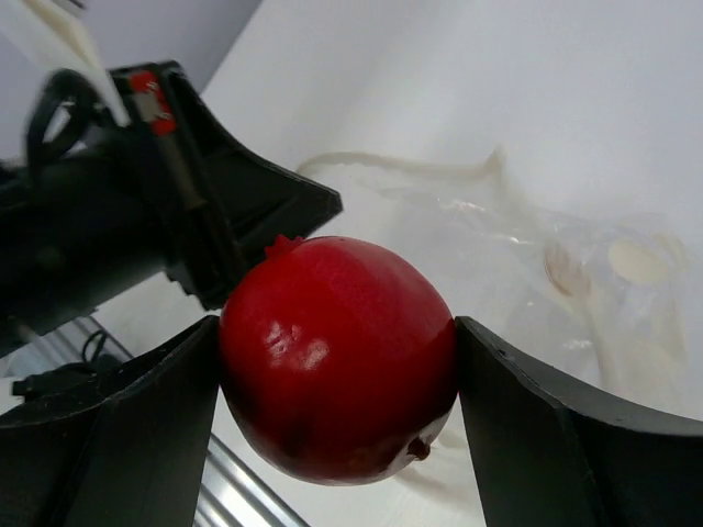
What's the camera depth reading for the zip-top bag at (516, 264)? [cm]
39.7cm

what's the real distance pixel (645, 197) to the zip-top bag at (516, 264)
[cm]
12.3cm

Which object lies further away from the lens, pixel (543, 77) or the red fruit at (335, 351)?
pixel (543, 77)

Depth of pixel (473, 265) from the viewer? [cm]
41.1cm

Compute the norm of the vector from pixel (543, 77) to the red fruit at (335, 351). [cm]
45.0cm

dist pixel (517, 456) to pixel (473, 265)? [cm]
33.3cm

Report the depth difference of pixel (103, 310) with respect to pixel (298, 432). [cm]
46.5cm

How far is pixel (547, 141) from where the picture was taken? [cm]
42.1cm

